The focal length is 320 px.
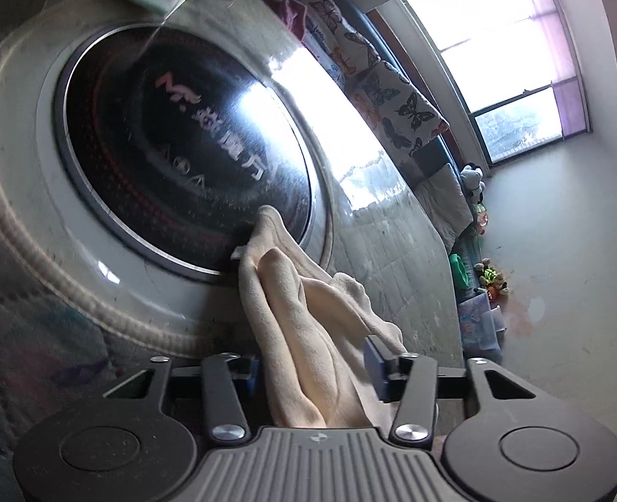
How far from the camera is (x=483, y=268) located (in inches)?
88.04

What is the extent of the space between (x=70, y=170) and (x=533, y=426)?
20.2 centimetres

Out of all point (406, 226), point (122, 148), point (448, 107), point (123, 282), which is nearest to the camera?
point (123, 282)

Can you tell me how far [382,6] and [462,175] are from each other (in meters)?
1.499

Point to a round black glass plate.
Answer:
[171, 150]

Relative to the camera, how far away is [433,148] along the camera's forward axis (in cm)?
198.3

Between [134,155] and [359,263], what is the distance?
0.235 m

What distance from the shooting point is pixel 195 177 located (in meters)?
0.193

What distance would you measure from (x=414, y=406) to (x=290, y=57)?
0.454 metres

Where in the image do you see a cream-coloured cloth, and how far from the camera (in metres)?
(310, 328), 0.157 metres

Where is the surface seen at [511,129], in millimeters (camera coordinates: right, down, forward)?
(2047, -1274, 2565)

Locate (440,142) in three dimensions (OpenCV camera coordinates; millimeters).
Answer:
(906, -762, 1969)

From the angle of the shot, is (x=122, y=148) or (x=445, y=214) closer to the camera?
(x=122, y=148)

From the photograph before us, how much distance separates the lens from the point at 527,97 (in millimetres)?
2246

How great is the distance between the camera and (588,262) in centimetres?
173.0

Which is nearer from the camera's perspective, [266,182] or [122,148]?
[122,148]

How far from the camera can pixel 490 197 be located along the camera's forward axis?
2737 millimetres

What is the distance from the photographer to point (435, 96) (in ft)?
7.692

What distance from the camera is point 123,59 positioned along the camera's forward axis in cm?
16.4
